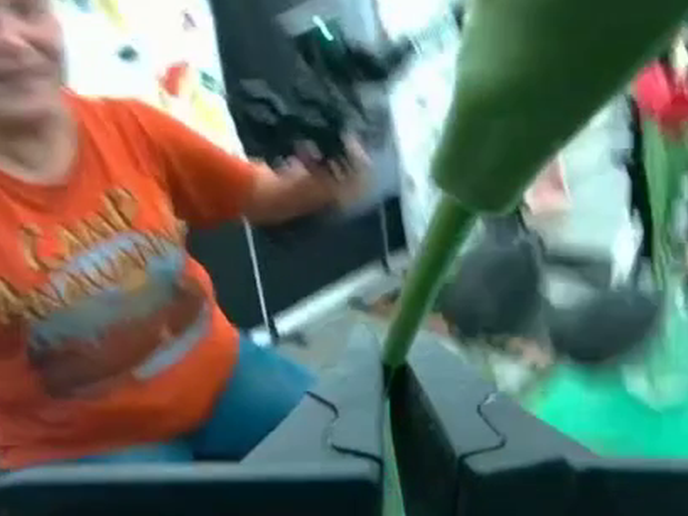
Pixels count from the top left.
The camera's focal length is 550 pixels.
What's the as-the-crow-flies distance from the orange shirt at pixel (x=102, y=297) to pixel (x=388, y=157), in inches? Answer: They're about 96.6in apart.
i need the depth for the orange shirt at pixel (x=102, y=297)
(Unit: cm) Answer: It's about 65.0cm away.
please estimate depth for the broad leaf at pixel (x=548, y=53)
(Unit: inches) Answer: Somewhere near 2.3in.
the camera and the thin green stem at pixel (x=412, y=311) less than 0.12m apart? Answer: yes
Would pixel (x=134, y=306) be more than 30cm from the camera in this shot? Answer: yes
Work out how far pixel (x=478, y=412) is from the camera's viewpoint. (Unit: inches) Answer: That's 2.7in.
